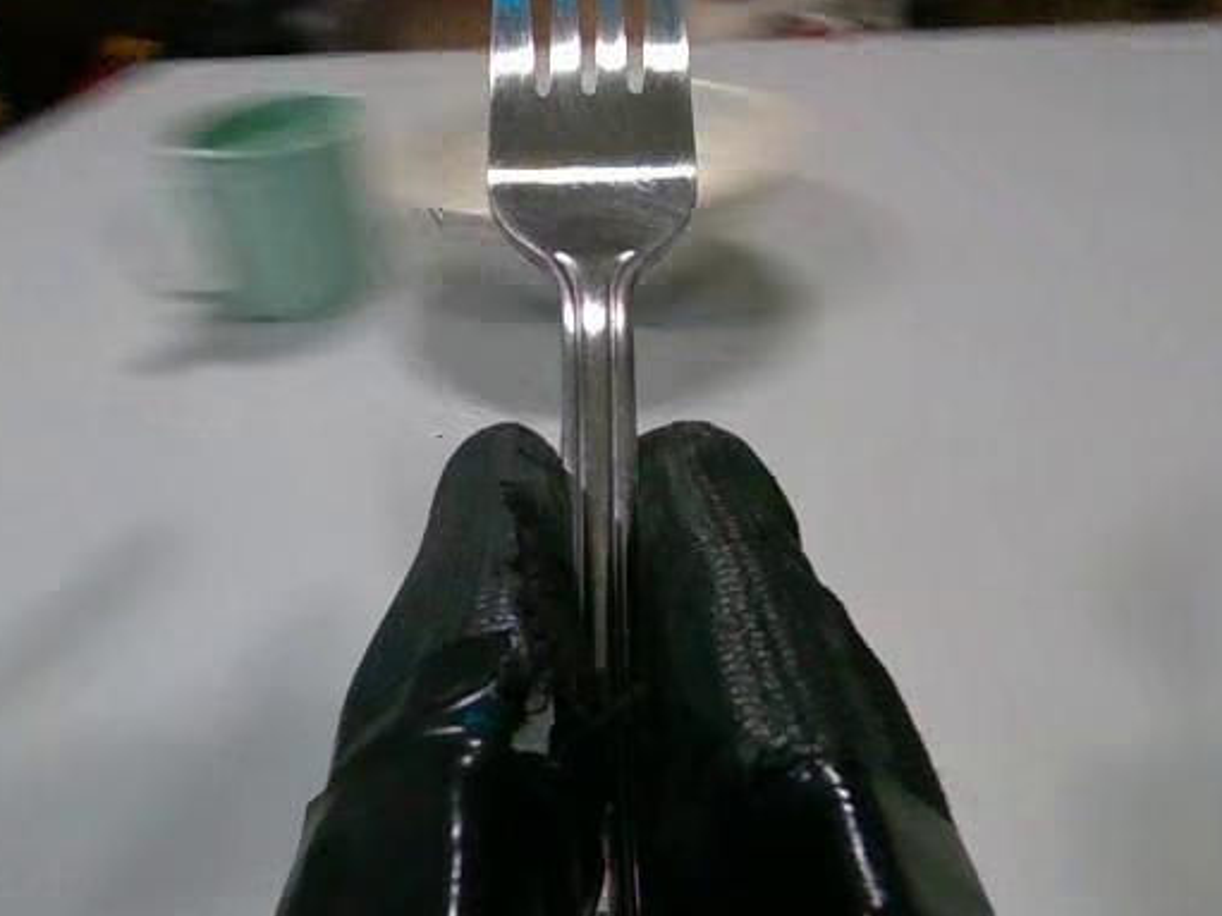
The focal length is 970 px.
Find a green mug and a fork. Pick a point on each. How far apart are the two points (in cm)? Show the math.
Green mug: pixel (292, 245), depth ≈ 39.5 cm
Fork: pixel (591, 147), depth ≈ 11.9 cm
Gap in the image plane ≈ 10.6 cm
Depth gap = 39.5 - 11.9 = 27.6 cm
Straight-line distance = sqrt(gap in the image plane^2 + depth gap^2) = sqrt(10.6^2 + 27.6^2) = 29.6 cm
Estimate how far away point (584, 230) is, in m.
0.114
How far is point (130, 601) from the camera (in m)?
0.276
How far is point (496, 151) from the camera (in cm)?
12.0
